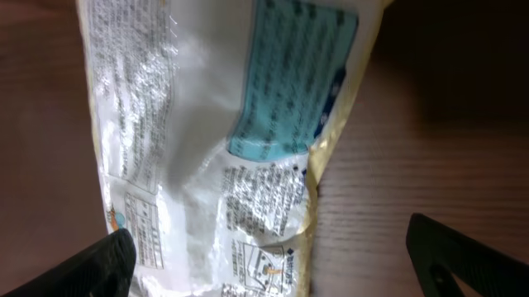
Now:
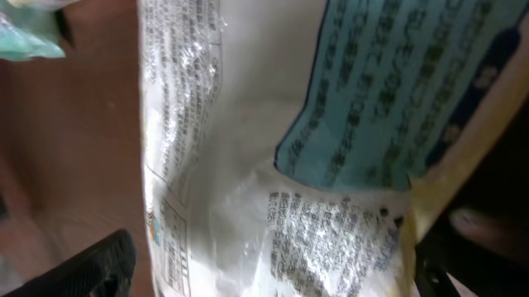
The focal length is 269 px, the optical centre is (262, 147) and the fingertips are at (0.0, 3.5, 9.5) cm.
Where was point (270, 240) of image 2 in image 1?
[225, 205]
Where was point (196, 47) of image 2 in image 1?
[150, 71]
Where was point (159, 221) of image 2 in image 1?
[125, 214]
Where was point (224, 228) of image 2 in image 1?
[191, 202]
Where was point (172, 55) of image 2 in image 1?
[127, 77]
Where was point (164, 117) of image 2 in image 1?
[120, 126]
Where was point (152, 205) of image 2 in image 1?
[111, 204]
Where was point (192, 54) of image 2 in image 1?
[146, 76]
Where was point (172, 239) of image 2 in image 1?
[142, 224]
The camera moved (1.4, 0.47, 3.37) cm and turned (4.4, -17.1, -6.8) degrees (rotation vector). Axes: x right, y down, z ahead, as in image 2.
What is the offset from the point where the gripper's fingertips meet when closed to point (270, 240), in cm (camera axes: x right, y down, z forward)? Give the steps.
Match in image 1: (225, 205)
Lens distortion: small
With the camera's turn undone = (225, 205) rotated by (-4.4, 17.1, 6.8) degrees = (298, 227)
Shift in x = 298 − 270 = 28 px
Pixels from centre = 298 − 262 = 36 px
Depth = (focal length × move right − pixels from centre × move ahead) ÷ shift = (269 × 1.4 − 36 × 3.37) ÷ 28 = (376.6 − 121.32) ÷ 28 = 255.28 ÷ 28 = 9.1 cm
Right of the camera = (x − centre x) × depth ÷ focal length = (270 − 262) × 9.1 ÷ 269 = 0.3 cm
Down from the camera = (y − centre y) × depth ÷ focal length = (240 − 147) × 9.1 ÷ 269 = 3.1 cm
Offset = (right, down, depth) − fingertips = (0.3, 3.1, 9.1) − (0.0, 3.5, 9.5) = (0.3, -0.4, -0.4) cm
Between the fingers? yes
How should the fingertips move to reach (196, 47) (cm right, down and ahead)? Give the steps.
Match in image 1: (150, 71)
Lens distortion: small
With the camera's turn undone = (150, 71) rotated by (-4.4, 17.1, 6.8) degrees = (245, 90)
Shift in x = 245 − 196 = 49 px
Pixels from centre = 245 − 262 = -17 px
Depth = (focal length × move right − pixels from centre × move ahead) ÷ shift = (269 × 1.4 − (-17) × 3.37) ÷ 49 = (376.6 − (-57.29)) ÷ 49 = 433.89 ÷ 49 = 8.9 cm
Right of the camera = (x − centre x) × depth ÷ focal length = (196 − 262) × 8.9 ÷ 269 = -2.2 cm
Down from the camera = (y − centre y) × depth ÷ focal length = (47 − 147) × 8.9 ÷ 269 = -3.3 cm
Offset = (right, down, depth) − fingertips = (-2.2, -3.3, 8.9) − (0.0, 3.5, 9.5) = (-2.2, -6.8, -0.6) cm
Between the fingers? no
